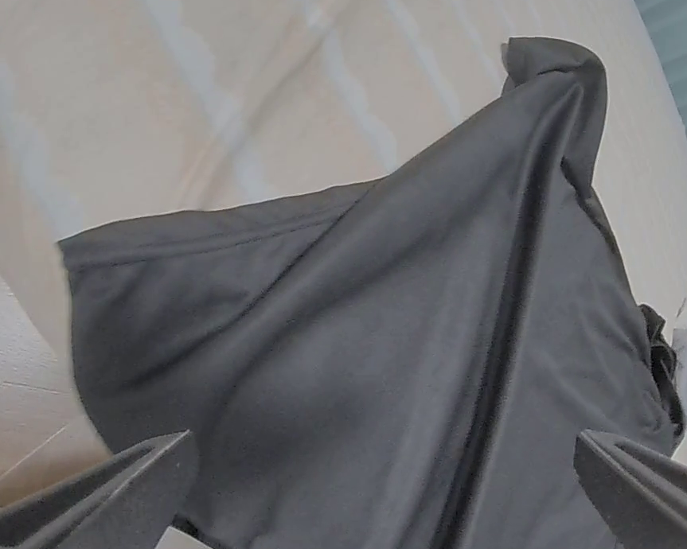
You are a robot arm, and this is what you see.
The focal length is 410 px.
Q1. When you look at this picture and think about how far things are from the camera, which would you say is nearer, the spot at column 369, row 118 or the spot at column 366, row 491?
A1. The spot at column 366, row 491

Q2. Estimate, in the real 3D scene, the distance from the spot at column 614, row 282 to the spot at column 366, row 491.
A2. 341 mm

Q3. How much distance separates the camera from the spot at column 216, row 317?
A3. 149 mm

